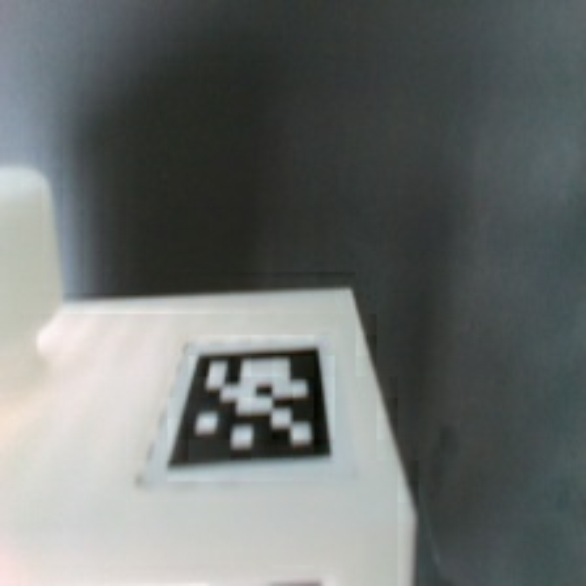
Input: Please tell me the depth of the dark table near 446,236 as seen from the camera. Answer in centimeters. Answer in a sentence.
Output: Looking through the camera, the dark table near 446,236 is about 11.8 centimeters away.
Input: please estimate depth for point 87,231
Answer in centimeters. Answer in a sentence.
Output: Measured from the camera, point 87,231 is 11.9 centimeters away.
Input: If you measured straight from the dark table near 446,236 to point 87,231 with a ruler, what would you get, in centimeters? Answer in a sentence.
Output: As the crow flies, the dark table near 446,236 to point 87,231 is 10.2 centimeters.
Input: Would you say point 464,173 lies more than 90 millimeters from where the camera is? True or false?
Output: True.
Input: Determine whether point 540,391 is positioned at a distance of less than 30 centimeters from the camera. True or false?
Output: True.
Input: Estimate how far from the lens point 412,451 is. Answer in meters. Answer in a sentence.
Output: Seen from the camera, point 412,451 lies at a depth of 0.129 meters.
